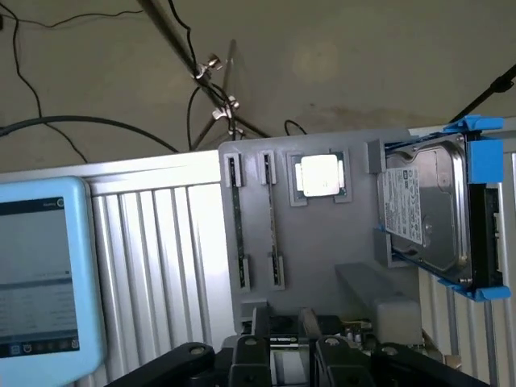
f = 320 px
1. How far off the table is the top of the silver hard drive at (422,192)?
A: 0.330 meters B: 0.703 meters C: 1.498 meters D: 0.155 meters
D: 0.155 meters
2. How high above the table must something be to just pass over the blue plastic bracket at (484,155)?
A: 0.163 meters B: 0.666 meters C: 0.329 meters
A: 0.163 meters
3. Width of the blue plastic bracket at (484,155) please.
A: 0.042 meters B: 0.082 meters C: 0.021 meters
C: 0.021 meters
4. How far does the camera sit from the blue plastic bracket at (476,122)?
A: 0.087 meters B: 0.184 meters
B: 0.184 meters
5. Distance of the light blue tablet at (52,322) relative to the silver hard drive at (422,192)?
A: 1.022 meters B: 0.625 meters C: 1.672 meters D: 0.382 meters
D: 0.382 meters
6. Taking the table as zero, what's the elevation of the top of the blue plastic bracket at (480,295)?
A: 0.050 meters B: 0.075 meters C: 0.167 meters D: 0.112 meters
C: 0.167 meters
